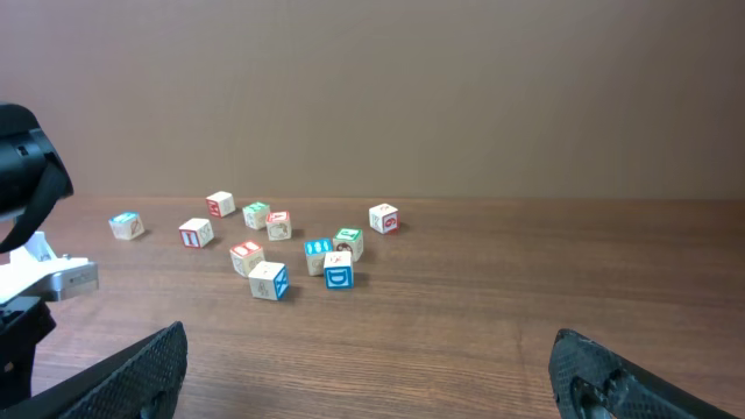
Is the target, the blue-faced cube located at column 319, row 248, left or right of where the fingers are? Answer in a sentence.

The blue-faced cube located at column 319, row 248 is positioned to the gripper's left.

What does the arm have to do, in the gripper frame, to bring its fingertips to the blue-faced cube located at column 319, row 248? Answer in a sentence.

In the gripper frame, the offset from the fingertips to the blue-faced cube located at column 319, row 248 is 5.9 centimeters to the left, 15.3 centimeters down and 30.7 centimeters forward.

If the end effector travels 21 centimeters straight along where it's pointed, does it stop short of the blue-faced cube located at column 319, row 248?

Yes

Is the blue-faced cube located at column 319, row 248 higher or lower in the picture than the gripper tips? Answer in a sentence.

The blue-faced cube located at column 319, row 248 is higher in the picture.

